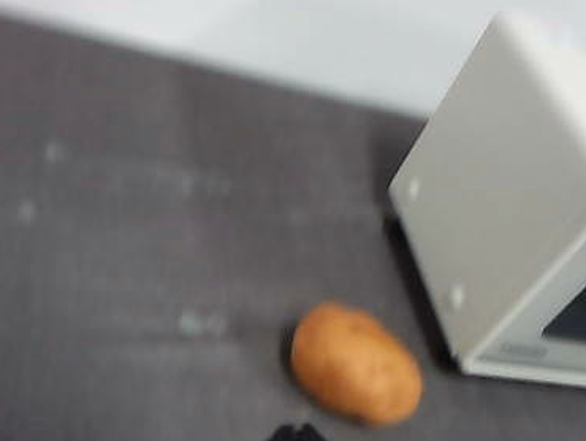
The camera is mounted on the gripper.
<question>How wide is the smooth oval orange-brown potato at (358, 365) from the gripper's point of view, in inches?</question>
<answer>3.6 inches</answer>
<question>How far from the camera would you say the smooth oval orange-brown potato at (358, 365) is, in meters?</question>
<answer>0.453 meters</answer>
